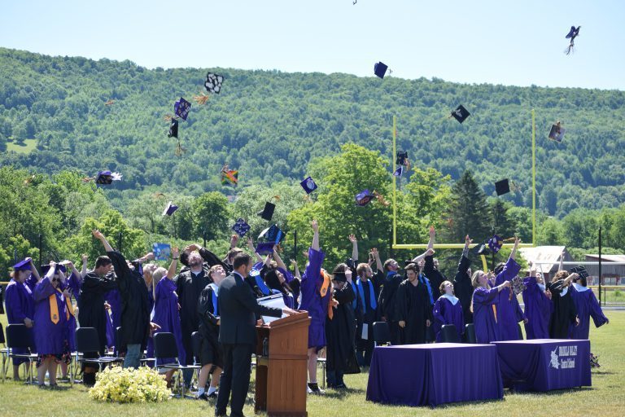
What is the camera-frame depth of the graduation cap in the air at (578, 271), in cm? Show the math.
Edges: (573, 267), (587, 277)
Physical span across the line of sight ≈ 32.0 cm
Span in pixels = √((587 − 573)² + (277 − 267)²) = 17 px
Focal length ≈ 950 px
Depth = focal length × physical span / span in pixels = 950 × 32.0 / 17 = 1788.2 cm
